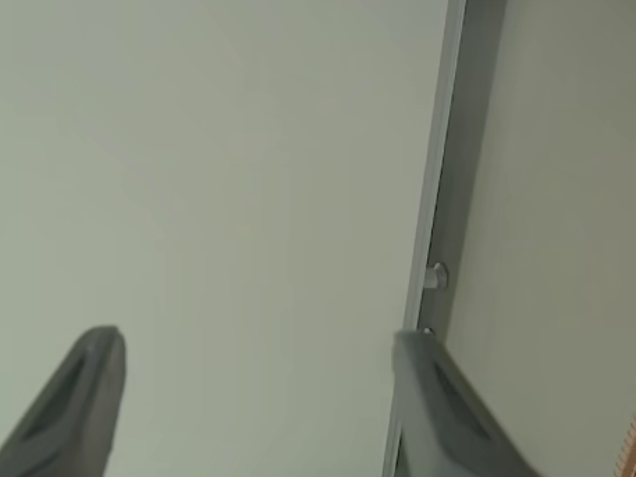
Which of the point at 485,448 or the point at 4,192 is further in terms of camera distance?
the point at 4,192

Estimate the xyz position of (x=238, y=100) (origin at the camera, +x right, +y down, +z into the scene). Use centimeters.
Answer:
(-8.5, -14.5, 74.6)

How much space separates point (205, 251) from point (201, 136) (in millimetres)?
134

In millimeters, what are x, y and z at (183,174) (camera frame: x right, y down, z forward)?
(-149, -71, 759)

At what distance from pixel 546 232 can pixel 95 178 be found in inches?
19.33

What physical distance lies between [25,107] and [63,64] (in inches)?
2.27

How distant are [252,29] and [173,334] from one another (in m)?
0.36

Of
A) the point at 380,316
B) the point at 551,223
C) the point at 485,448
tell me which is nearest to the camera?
the point at 485,448

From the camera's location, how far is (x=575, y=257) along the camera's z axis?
729mm

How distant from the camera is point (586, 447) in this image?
0.72m

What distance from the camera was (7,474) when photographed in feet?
0.24

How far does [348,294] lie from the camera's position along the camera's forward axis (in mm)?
884

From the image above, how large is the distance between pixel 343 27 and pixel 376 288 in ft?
1.05

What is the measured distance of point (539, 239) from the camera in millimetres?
785

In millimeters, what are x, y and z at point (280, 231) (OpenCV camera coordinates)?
(-45, -8, 822)

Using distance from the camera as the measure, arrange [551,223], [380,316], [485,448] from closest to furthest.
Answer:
[485,448] < [551,223] < [380,316]

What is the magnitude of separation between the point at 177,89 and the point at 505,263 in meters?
0.43

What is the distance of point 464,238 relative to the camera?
36.77 inches

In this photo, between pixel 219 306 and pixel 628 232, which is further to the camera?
pixel 219 306

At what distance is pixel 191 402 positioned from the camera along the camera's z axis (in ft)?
2.90

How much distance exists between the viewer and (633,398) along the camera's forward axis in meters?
0.66

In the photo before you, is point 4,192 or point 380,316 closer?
point 4,192

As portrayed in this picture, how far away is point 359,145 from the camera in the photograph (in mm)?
807
